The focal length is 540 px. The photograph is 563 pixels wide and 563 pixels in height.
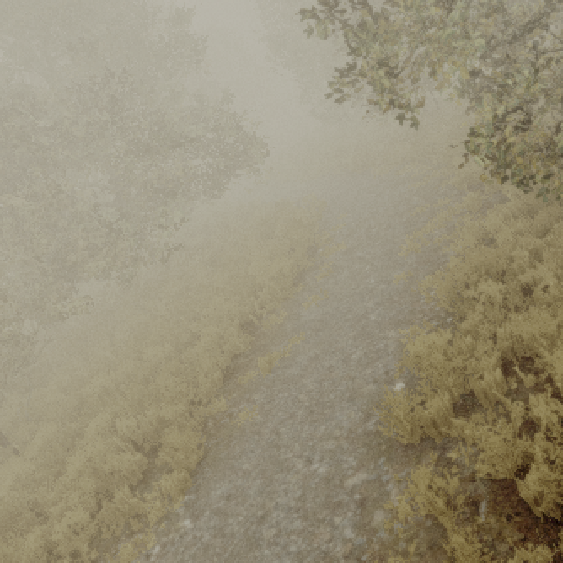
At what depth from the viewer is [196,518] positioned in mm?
6892

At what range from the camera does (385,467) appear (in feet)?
19.6

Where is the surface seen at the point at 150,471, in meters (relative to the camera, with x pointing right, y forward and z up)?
(-1.77, 8.36, -2.56)

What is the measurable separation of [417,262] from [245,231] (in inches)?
322

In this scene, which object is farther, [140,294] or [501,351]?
[140,294]

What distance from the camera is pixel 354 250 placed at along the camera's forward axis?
12524 mm

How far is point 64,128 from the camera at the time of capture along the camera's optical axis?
14736 millimetres

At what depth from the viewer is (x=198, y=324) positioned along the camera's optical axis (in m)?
11.6

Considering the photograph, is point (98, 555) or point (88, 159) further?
point (88, 159)

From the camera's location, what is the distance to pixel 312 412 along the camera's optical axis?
757cm

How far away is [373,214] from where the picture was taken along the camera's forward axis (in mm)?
14373

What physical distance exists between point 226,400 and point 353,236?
19.5 feet

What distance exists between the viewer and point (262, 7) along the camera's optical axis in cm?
2822

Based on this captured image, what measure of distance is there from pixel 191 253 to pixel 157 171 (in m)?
2.84

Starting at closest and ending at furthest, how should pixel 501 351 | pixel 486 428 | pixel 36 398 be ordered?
pixel 486 428 → pixel 501 351 → pixel 36 398

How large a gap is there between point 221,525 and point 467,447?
286 cm

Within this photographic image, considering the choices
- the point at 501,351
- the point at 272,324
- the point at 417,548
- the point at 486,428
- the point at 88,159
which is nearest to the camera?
the point at 417,548

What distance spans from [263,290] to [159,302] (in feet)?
12.7

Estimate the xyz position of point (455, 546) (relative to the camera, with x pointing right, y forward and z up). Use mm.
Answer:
(1351, 4376, -1974)

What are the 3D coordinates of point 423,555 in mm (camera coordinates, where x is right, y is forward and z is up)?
(1221, 4855, -2239)

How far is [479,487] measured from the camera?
16.8ft

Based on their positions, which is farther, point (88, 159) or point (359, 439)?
point (88, 159)

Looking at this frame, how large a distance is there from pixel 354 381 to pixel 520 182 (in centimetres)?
349
